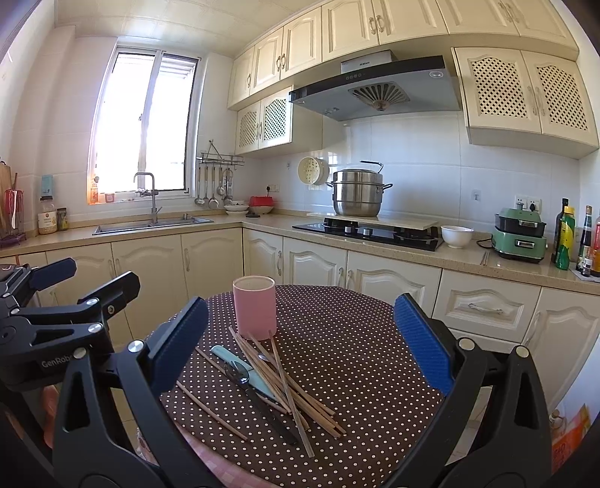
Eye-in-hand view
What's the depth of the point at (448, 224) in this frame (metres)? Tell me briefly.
Roughly 1.13m.
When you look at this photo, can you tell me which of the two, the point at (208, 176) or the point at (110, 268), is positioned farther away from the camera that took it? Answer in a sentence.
The more distant is the point at (208, 176).
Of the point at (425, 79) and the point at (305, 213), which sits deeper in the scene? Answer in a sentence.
That's the point at (305, 213).
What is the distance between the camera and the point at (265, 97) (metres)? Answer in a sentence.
Its depth is about 1.63m.
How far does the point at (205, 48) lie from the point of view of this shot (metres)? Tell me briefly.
Looks like 1.51m.
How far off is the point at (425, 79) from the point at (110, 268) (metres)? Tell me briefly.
About 1.79m apart.
